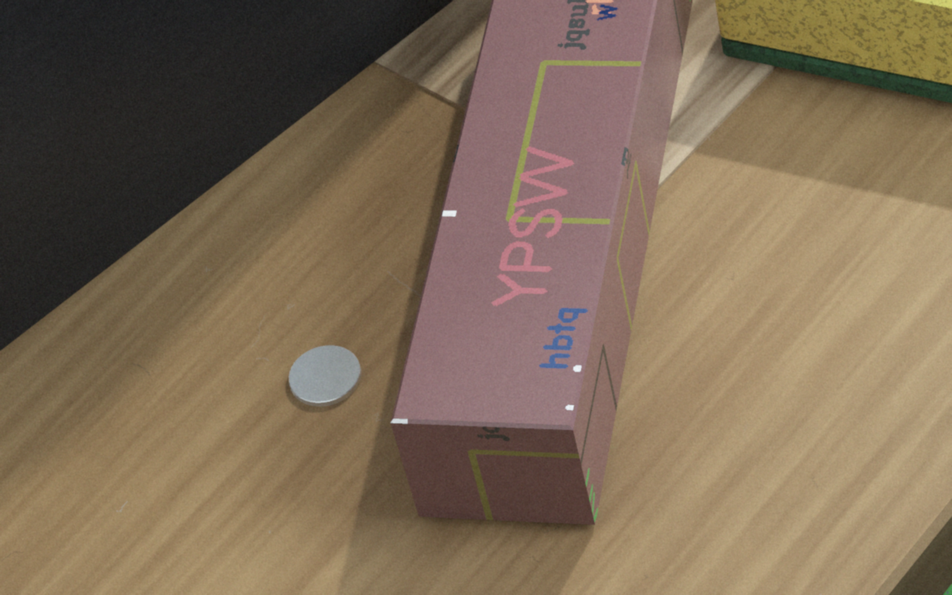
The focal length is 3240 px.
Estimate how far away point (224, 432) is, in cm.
81.7
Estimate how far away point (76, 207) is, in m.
0.838
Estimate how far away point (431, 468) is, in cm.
77.0
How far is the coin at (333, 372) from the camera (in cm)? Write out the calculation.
True span ≈ 1.8 cm
Endpoints: (290, 387), (359, 364)
Span in pixels = √((359 - 290)² + (387 - 364)²) = 73 px
Depth = focal length × true span / span in pixels = 3240 × 1.8 / 73 = 79.9 cm
